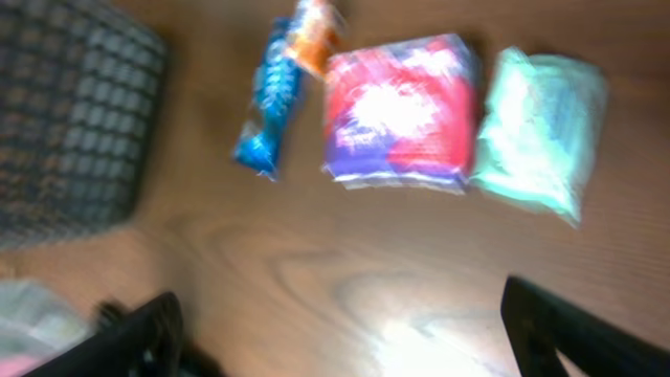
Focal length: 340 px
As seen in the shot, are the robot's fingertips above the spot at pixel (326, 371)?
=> Yes.
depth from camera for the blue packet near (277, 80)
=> 40.7cm.
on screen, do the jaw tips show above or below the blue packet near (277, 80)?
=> Below.
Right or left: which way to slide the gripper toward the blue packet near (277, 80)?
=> Left.
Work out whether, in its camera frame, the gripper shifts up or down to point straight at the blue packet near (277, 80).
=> Up.
